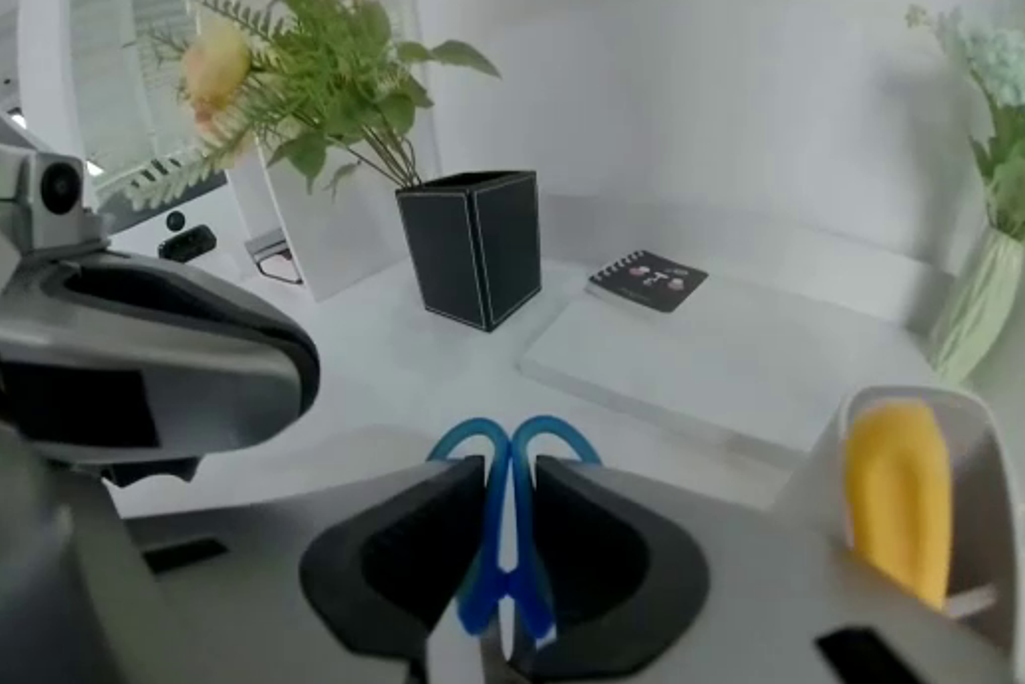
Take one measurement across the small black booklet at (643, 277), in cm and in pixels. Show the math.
Actual size ≈ 8.1 cm
Endpoints: (607, 265), (690, 294)
Size in the image = √((690 − 607)² + (294 − 265)²) = 88 px
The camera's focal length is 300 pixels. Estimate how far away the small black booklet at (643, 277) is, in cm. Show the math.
Depth = focal length × actual size / size in the image = 300 × 8.1 / 88 = 27.6 cm
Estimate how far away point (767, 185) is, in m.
0.224
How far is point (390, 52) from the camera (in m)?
0.130
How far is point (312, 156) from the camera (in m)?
0.141
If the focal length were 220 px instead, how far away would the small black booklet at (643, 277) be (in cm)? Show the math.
Depth = focal length × actual size / size in the image = 220 × 8.1 / 88 = 20.2 cm
